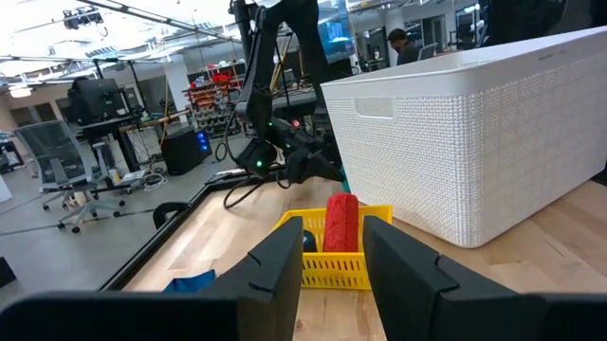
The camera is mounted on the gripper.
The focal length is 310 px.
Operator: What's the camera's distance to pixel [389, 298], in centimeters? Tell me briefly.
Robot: In camera coordinates, pixel [389, 298] has a depth of 8.3 cm.
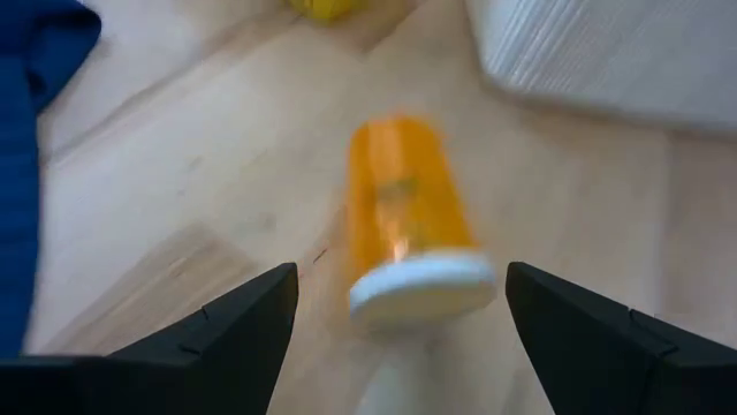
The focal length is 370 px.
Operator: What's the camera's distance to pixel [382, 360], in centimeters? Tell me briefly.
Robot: In camera coordinates, pixel [382, 360] has a depth of 12.7 cm.
